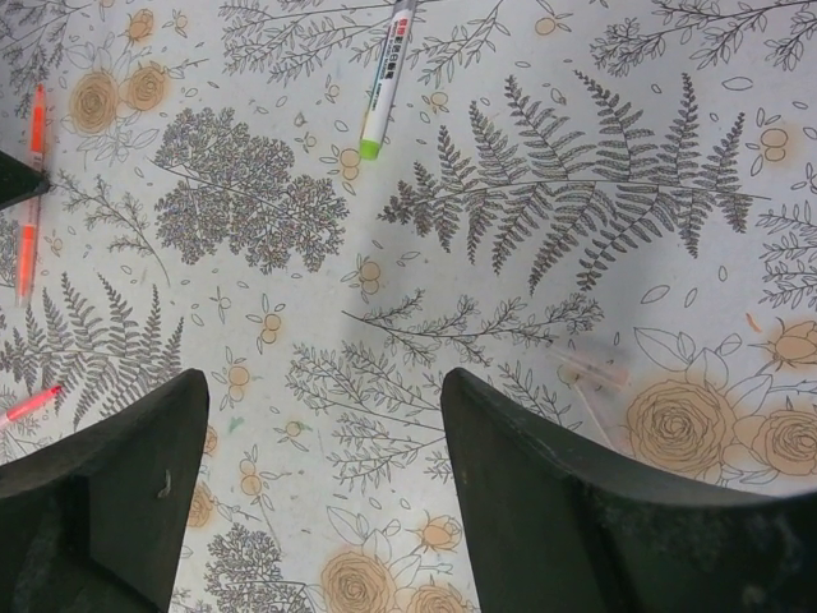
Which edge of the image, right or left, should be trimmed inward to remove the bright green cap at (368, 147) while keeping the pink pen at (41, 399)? Right
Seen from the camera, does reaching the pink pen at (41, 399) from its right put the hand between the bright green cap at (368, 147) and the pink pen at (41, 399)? Yes
